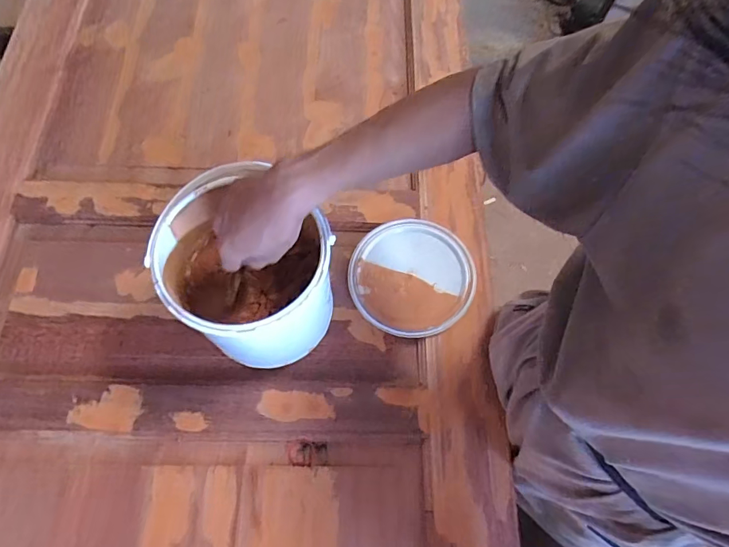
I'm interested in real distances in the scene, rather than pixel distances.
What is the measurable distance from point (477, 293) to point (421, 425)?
0.195m

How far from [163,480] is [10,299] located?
0.344m

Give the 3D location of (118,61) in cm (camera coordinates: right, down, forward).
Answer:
(-43.6, -37.6, 80.7)

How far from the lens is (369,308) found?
2.090ft

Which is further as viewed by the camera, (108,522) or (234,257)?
(108,522)

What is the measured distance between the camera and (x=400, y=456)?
0.571 meters

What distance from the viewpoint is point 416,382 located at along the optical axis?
604 millimetres

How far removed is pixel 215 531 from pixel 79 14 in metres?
0.890

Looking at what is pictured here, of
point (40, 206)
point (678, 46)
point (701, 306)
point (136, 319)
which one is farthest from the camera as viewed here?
point (40, 206)

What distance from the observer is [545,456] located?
0.488 m

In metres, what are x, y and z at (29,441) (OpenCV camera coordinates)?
(-0.419, 0.211, 0.569)

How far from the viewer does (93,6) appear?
815 millimetres

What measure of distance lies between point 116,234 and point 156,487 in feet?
1.189

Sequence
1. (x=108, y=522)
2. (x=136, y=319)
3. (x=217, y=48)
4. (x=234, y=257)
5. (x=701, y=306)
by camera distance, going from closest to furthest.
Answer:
(x=701, y=306), (x=234, y=257), (x=108, y=522), (x=136, y=319), (x=217, y=48)

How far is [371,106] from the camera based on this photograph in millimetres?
800

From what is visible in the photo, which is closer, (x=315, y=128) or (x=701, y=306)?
(x=701, y=306)

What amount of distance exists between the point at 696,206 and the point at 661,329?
0.086m

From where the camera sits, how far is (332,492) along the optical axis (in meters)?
0.556

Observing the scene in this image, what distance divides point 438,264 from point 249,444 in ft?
1.154

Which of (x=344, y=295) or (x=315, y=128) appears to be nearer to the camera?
(x=344, y=295)

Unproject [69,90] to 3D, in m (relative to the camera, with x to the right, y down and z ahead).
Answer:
(-0.505, -0.313, 0.778)

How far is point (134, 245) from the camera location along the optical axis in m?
0.675

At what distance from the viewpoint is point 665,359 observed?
0.301m
